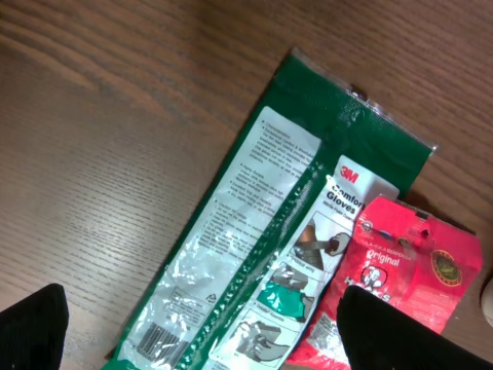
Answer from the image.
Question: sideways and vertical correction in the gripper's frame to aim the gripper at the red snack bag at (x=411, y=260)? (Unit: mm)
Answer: 159 millimeters to the right, 88 millimeters down

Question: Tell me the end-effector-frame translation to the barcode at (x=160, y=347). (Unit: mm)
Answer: 33 millimeters to the left, 173 millimeters down, 120 millimeters forward

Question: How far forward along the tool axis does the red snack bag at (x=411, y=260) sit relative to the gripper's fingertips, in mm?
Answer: ~129 millimeters

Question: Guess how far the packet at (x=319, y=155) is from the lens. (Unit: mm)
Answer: ~250 millimeters

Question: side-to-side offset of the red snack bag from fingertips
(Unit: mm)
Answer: 159 millimeters to the right

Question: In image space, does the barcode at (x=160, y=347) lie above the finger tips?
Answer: no

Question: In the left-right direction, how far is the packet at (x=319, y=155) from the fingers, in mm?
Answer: 90 millimeters to the right

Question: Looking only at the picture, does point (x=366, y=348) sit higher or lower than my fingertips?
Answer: lower

